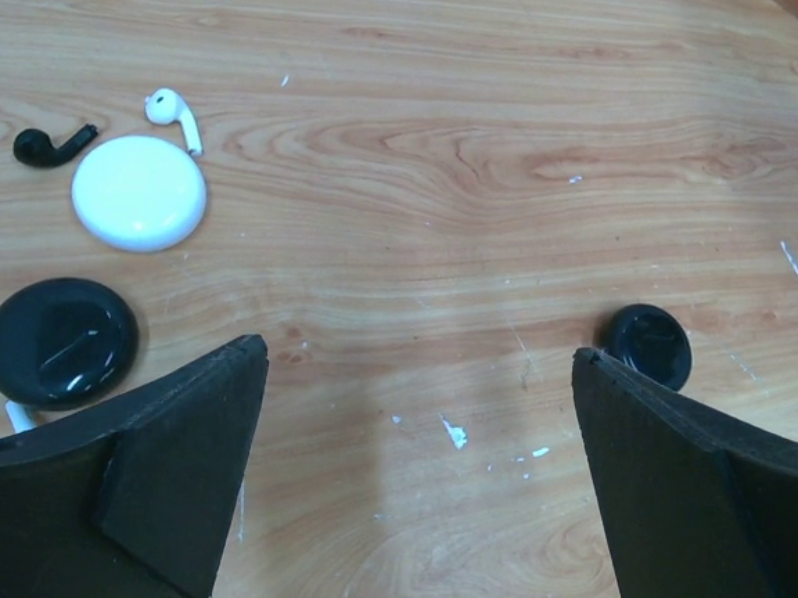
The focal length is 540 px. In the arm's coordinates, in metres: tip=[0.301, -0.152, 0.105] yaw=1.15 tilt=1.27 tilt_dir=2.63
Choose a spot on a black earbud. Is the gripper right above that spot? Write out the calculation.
Black earbud: at (47, 144)
Where the gripper would land: (356, 408)
Gap right in the image ≈ -0.137 m
Gap up in the image ≈ 0.094 m
Image right, in the arm's axes = (cos(yaw), sin(yaw)) = (cos(1.15), sin(1.15)) = (0.408, 0.913)
Image up, in the arm's axes = (-sin(yaw), cos(yaw)) = (-0.913, 0.408)
Move = gap right * image right + gap up * image up = -0.137 * (0.408, 0.913) + 0.094 * (-0.913, 0.408) = (-0.142, -0.087) m
Target = tip + move = (0.301, -0.152) + (-0.142, -0.087) = (0.159, -0.239) m
Distance to move = sqrt((-0.142)^2 + (-0.087)^2) = 0.167 m
Lined up (within 0.02 m)? 0.167 >= 0.02, so no
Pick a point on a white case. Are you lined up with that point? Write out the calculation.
White case: at (139, 194)
Where the gripper would land: (356, 408)
Gap right in the image ≈ -0.097 m
Gap up in the image ≈ 0.074 m
Image right, in the arm's axes = (cos(yaw), sin(yaw)) = (cos(1.15), sin(1.15)) = (0.408, 0.913)
Image up, in the arm's axes = (-sin(yaw), cos(yaw)) = (-0.913, 0.408)
Move = gap right * image right + gap up * image up = -0.097 * (0.408, 0.913) + 0.074 * (-0.913, 0.408) = (-0.107, -0.058) m
Target = tip + move = (0.301, -0.152) + (-0.107, -0.058) = (0.194, -0.210) m
Distance to move = sqrt((-0.107)^2 + (-0.058)^2) = 0.122 m
Lined up (within 0.02 m)? 0.122 >= 0.02, so no
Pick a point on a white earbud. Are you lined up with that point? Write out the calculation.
White earbud: at (172, 111)
Where the gripper would land: (356, 408)
Gap right in the image ≈ -0.094 m
Gap up in the image ≈ 0.122 m
Image right, in the arm's axes = (cos(yaw), sin(yaw)) = (cos(1.15), sin(1.15)) = (0.408, 0.913)
Image up, in the arm's axes = (-sin(yaw), cos(yaw)) = (-0.913, 0.408)
Move = gap right * image right + gap up * image up = -0.094 * (0.408, 0.913) + 0.122 * (-0.913, 0.408) = (-0.150, -0.036) m
Target = tip + move = (0.301, -0.152) + (-0.150, -0.036) = (0.151, -0.188) m
Distance to move = sqrt((-0.150)^2 + (-0.036)^2) = 0.154 m
Lined up (within 0.02 m)? 0.154 >= 0.02, so no
